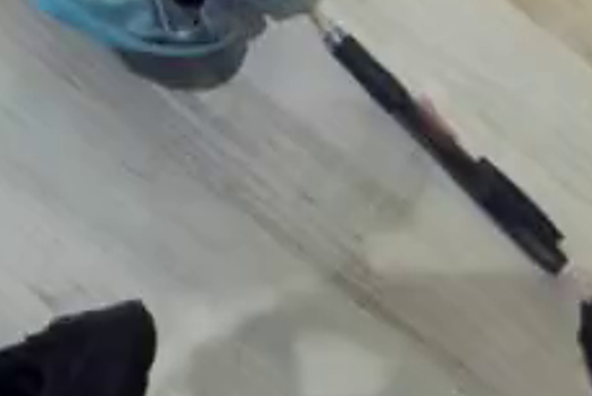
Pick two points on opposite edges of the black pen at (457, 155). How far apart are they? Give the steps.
Real span ≈ 14.0 cm
Endpoints: (319, 17), (564, 262)
Span in pixels = √((564 − 319)² + (262 − 17)²) = 346 px
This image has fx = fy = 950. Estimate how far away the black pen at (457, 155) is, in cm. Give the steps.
Depth = focal length × real span / span in pixels = 950 × 14.0 / 346 = 38.4 cm
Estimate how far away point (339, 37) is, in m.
0.379
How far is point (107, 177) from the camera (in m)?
0.380
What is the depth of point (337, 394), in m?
0.384
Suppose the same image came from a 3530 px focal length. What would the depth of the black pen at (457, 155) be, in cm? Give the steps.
Depth = focal length × real span / span in pixels = 3530 × 14.0 / 346 = 142.8 cm
